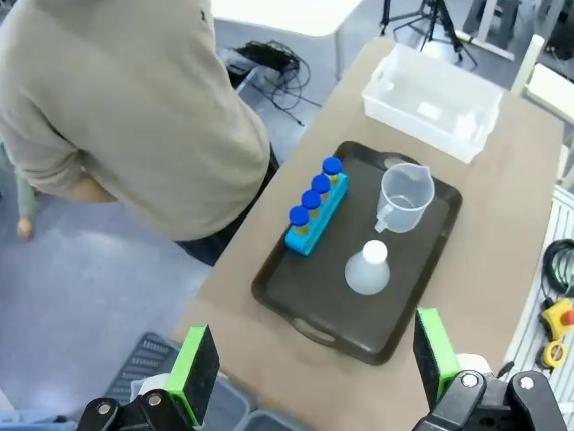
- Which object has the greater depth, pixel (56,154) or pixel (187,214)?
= pixel (187,214)
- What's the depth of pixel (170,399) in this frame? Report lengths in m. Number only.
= 0.091
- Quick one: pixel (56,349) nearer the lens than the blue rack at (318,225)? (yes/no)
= no
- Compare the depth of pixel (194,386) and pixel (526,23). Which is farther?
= pixel (526,23)
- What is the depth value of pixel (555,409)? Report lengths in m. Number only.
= 0.066
